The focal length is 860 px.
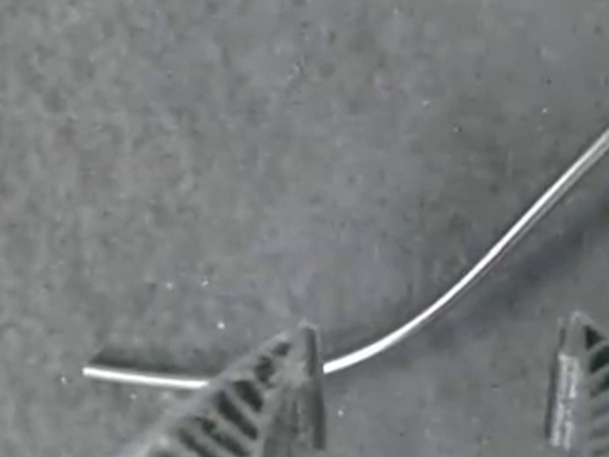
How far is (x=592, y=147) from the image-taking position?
0.143 metres

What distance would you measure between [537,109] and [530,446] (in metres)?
0.058

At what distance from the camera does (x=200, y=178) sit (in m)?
0.159

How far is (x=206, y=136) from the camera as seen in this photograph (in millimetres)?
159

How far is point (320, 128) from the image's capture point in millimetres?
154

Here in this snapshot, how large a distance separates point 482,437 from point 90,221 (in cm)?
8.1

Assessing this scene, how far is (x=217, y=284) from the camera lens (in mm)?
158

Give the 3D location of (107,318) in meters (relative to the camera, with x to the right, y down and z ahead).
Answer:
(-0.036, 0.017, 0.163)

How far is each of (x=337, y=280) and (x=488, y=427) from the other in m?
0.037

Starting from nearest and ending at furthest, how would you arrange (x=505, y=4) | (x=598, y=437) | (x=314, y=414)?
(x=598, y=437), (x=314, y=414), (x=505, y=4)

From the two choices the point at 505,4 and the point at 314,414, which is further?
the point at 505,4

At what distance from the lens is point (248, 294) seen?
0.157m

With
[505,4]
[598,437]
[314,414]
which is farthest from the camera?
[505,4]

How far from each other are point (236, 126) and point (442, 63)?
0.038 meters

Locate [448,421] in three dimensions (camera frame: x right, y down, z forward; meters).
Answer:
(0.025, 0.034, 0.149)

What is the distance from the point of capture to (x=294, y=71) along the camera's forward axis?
0.509 ft

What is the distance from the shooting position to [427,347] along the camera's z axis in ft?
0.491

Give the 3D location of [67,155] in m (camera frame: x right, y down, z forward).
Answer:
(-0.043, -0.013, 0.164)

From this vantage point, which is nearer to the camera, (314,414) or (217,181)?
(314,414)

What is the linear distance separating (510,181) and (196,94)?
58 millimetres

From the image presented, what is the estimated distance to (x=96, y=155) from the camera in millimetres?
163

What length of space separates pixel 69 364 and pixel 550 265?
89 millimetres
